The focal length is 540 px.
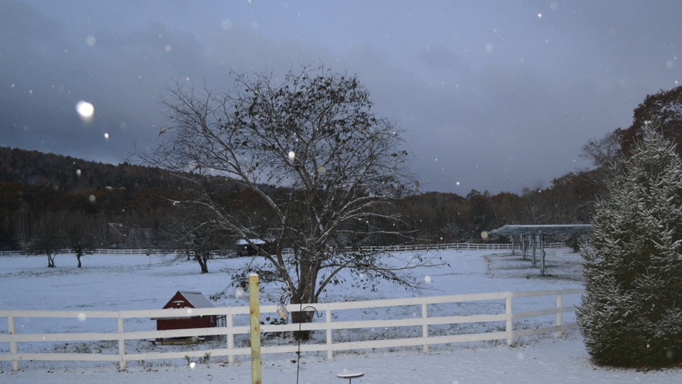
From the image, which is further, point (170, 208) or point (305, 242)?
point (170, 208)

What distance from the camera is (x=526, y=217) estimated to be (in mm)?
72985

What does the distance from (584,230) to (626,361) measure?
2948 cm

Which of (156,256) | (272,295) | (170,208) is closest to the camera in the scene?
(170,208)

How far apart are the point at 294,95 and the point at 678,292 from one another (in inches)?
361

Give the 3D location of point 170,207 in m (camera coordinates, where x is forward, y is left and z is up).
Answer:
(17.33, 5.39, -0.48)

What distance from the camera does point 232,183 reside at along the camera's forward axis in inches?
572

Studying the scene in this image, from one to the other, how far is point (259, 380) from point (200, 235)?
36.9ft

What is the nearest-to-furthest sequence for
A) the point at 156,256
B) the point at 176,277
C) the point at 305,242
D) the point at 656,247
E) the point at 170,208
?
the point at 656,247, the point at 305,242, the point at 170,208, the point at 176,277, the point at 156,256

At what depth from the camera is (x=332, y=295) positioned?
83.4ft

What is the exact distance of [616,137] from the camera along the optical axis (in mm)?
44746

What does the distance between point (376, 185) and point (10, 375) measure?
856cm

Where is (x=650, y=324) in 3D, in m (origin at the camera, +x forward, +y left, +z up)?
(8.62, -5.05, -2.16)

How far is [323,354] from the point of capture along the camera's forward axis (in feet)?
35.8

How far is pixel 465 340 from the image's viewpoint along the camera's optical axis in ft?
35.3

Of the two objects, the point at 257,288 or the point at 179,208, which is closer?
the point at 257,288

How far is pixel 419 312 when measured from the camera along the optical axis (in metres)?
20.4

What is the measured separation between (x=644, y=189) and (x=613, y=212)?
0.65 metres

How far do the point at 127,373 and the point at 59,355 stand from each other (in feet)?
5.44

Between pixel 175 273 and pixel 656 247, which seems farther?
pixel 175 273

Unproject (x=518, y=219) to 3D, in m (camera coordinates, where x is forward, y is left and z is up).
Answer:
(77.97, -25.93, -3.97)

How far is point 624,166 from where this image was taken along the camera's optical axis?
1100cm

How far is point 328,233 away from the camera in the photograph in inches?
524
